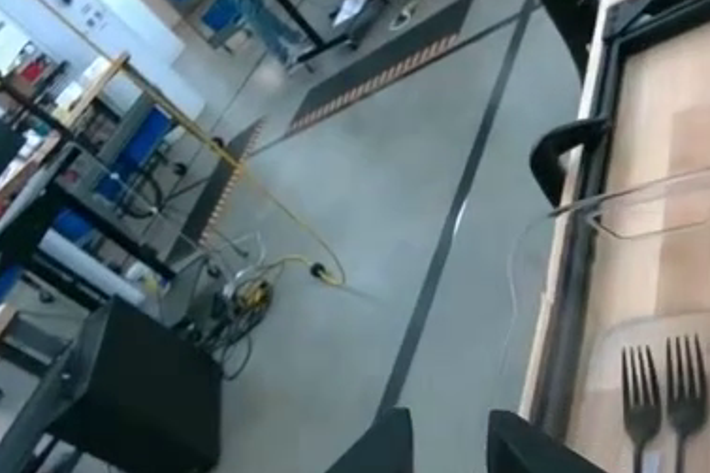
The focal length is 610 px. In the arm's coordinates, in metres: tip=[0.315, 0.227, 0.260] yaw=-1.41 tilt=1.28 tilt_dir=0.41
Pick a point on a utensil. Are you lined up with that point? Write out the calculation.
Utensil: pixel (684, 366)
Where the gripper would land, going straight down: below the picture
Error right in the picture ≈ 0.017 m
Error up in the picture ≈ 0.196 m
Picture right, in the arm's axes = (cos(yaw), sin(yaw)) = (cos(-1.41), sin(-1.41)) = (0.160, -0.987)
Picture up, in the arm's axes = (-sin(yaw), cos(yaw)) = (0.987, 0.160)
Move = error right · picture right + error up · picture up = 0.017 · (0.160, -0.987) + 0.196 · (0.987, 0.160) = (0.196, 0.015) m
Target = tip + move = (0.315, 0.227) + (0.196, 0.015) = (0.511, 0.242) m
Length of the move = √(0.196² + 0.015²) = 0.197 m
Lined up (within 0.02 m)? 0.197 ≥ 0.02, so no
